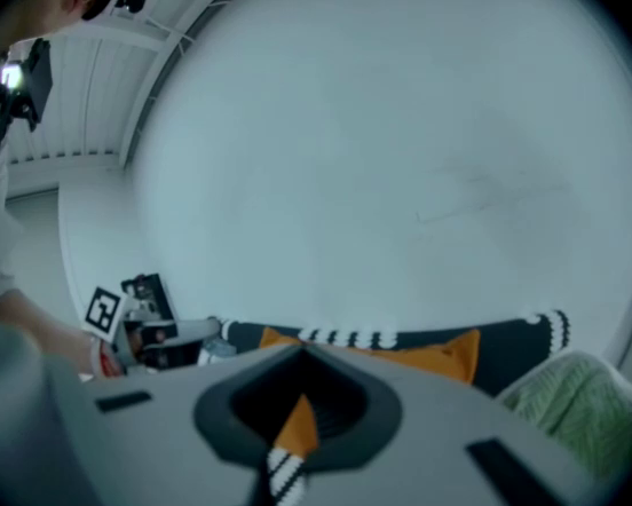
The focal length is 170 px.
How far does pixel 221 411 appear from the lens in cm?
4.2

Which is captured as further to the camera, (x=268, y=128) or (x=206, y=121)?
(x=206, y=121)

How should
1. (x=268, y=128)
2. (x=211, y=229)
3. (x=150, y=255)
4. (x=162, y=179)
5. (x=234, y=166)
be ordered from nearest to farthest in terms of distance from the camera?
(x=268, y=128)
(x=234, y=166)
(x=211, y=229)
(x=162, y=179)
(x=150, y=255)

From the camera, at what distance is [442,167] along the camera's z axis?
32.5 centimetres

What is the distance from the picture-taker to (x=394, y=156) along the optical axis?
36.7cm

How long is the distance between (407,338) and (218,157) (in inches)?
37.31

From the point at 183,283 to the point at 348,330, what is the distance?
1183mm

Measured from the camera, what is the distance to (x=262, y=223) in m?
0.585

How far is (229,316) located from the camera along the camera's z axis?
81.5cm

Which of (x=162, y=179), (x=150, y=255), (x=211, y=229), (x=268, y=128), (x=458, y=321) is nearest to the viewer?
(x=458, y=321)

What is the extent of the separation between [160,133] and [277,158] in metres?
1.332

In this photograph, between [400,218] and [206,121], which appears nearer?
[400,218]

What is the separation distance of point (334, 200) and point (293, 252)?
0.680 feet

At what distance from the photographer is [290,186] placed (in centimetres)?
50.6

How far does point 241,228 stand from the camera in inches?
25.29

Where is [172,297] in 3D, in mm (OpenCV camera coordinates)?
(-1306, 396, 1240)

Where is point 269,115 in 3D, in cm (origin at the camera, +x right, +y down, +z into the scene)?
(-14.7, -46.7, 48.1)

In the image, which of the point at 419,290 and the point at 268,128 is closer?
the point at 419,290

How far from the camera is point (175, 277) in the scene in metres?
1.096

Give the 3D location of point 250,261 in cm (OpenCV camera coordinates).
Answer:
(-26.1, 3.3, 65.3)

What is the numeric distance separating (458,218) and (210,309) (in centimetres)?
121.0

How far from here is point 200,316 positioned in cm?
100.1

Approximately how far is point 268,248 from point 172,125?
47.27 inches
